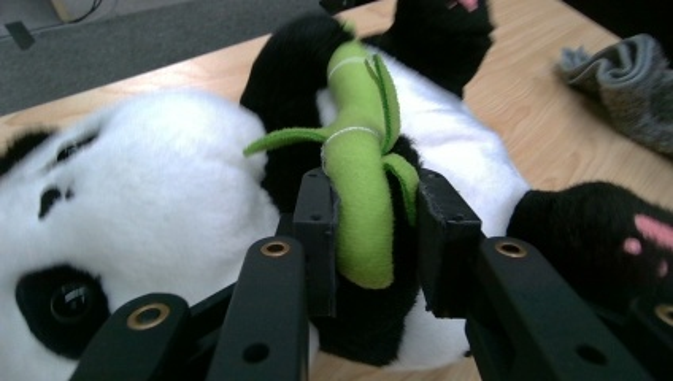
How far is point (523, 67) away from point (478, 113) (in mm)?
105

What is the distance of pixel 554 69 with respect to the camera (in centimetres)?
36.3

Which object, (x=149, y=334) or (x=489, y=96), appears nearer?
(x=149, y=334)

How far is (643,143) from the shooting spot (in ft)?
1.041

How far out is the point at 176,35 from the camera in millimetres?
1233

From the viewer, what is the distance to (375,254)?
0.288ft

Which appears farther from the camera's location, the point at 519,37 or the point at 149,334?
the point at 519,37

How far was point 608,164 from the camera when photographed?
0.297 m

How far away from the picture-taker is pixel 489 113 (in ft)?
0.994

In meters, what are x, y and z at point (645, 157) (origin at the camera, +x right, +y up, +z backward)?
(0.281, 0.030, -0.311)

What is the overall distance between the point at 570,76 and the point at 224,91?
32.9 centimetres

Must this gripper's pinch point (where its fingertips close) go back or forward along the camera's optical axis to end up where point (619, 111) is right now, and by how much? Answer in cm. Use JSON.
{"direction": "forward", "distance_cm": 19.1}

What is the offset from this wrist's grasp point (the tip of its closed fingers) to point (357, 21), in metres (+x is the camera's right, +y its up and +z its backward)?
(0.011, 0.175, -0.227)

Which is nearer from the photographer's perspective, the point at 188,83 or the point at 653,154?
the point at 188,83

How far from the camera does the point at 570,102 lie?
1.101 feet

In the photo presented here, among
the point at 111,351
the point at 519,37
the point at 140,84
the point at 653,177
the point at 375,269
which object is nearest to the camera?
the point at 111,351

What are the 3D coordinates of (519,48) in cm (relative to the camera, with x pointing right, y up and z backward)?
(19.9, 15.5, -37.1)

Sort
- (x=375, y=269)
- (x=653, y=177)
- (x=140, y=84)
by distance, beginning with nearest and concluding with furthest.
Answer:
(x=375, y=269)
(x=140, y=84)
(x=653, y=177)

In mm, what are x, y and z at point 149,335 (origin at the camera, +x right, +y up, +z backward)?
(-29, -22, -53)

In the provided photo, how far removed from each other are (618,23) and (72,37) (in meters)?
1.449

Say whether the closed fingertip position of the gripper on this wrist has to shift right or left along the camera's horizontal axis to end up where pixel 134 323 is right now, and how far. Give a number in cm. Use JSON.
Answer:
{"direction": "left", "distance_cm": 4.2}

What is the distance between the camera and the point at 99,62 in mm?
1094

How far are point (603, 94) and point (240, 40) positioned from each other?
1.245 metres

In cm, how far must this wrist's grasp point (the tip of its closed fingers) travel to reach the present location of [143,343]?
7.5

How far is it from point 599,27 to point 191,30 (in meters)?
1.259

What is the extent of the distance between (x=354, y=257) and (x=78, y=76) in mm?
1305

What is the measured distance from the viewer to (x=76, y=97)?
22.9 centimetres
